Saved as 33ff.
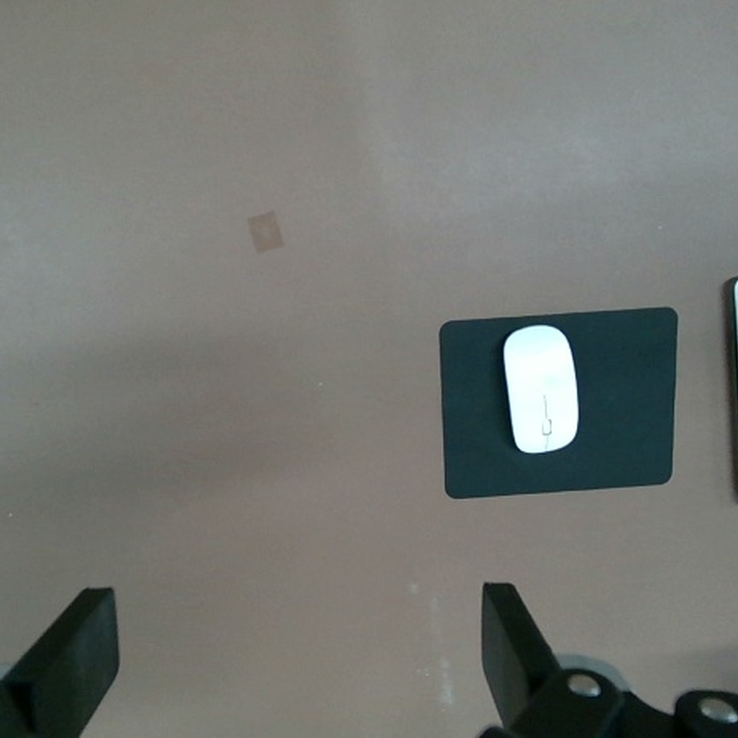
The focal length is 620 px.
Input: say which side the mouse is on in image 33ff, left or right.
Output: Right
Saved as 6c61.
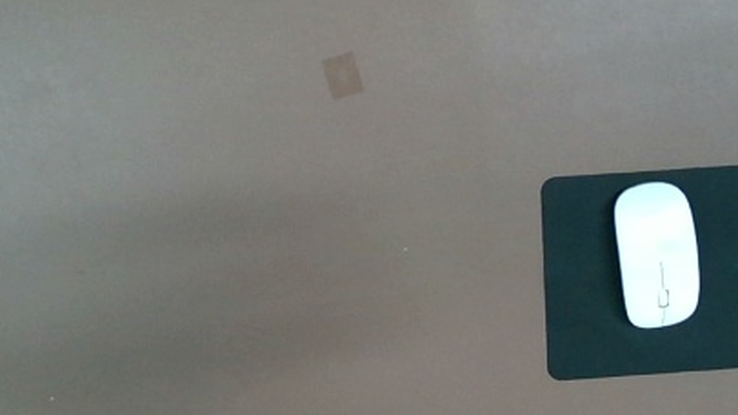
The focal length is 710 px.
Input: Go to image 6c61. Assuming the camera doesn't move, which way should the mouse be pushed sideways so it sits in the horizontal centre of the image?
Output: Left
